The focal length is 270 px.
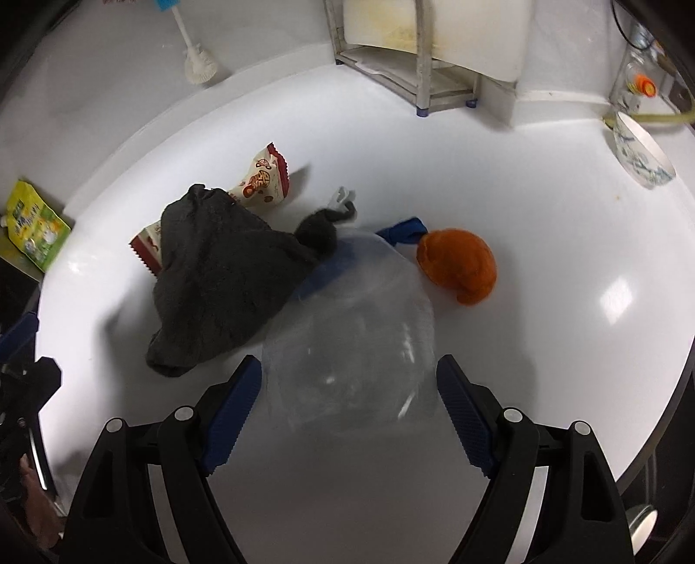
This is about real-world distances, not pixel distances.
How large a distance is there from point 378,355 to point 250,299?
0.231ft

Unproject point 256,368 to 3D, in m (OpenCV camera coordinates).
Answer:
(-0.041, 0.032, 0.109)

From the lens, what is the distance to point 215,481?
124 mm

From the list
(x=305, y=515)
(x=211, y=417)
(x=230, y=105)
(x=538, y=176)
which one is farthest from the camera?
(x=230, y=105)

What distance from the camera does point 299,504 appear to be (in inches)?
4.59

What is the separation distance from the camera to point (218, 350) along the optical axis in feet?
0.395

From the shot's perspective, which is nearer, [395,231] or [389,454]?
[389,454]

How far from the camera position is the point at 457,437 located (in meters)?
0.122

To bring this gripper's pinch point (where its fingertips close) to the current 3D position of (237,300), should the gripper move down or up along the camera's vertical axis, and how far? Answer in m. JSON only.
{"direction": "up", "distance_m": 0.034}

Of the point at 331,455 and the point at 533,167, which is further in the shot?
the point at 533,167

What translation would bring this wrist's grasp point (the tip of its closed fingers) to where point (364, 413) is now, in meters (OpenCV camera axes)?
(0.007, 0.026, 0.002)

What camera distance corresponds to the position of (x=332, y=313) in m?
0.145

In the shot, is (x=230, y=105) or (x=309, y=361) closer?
(x=309, y=361)

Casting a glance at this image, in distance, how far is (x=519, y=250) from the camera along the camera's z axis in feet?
0.506

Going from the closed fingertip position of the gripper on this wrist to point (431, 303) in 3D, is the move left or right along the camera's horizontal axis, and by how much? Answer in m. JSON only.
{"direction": "right", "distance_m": 0.046}

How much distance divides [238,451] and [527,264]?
0.721 feet

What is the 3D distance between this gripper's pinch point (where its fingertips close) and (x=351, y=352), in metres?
0.011

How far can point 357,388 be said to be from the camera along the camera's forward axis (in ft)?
0.438

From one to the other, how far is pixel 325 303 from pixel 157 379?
14.2 cm

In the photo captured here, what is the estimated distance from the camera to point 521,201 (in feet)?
0.552

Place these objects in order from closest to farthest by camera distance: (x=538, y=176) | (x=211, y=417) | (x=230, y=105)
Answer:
(x=211, y=417) → (x=538, y=176) → (x=230, y=105)

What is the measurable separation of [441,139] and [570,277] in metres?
0.159

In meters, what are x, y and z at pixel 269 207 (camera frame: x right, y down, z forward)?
(-0.059, -0.065, 0.186)

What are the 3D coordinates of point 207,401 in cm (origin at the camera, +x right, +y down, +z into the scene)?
(-4.9, 3.7, 7.8)

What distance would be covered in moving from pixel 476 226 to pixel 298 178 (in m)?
0.141

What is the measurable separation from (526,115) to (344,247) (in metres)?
0.255

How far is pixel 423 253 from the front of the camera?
0.136 m
